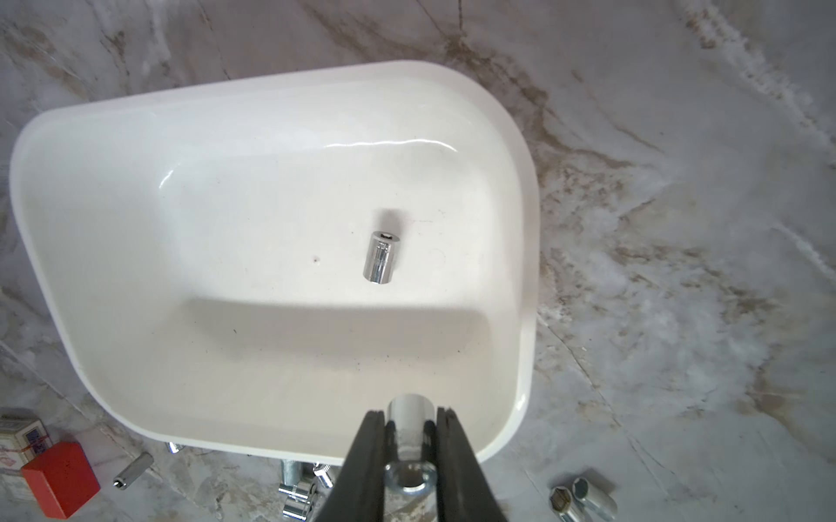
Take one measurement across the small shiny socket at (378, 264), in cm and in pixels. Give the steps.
Physical span ~ 3.1 cm
Edge pixels: (374, 283), (387, 232)
Span in pixels = sqrt((387 - 374)**2 + (283 - 232)**2) = 53 px
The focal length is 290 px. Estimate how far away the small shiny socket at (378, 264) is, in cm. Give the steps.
Distance = focal length * physical span / span in pixels = 290 * 3.1 / 53 = 17.0 cm
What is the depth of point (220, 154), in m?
0.185
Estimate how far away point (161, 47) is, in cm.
17.9
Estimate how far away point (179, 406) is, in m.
0.180
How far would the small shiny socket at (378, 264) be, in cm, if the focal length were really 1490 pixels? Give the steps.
Distance = focal length * physical span / span in pixels = 1490 * 3.1 / 53 = 87.2 cm
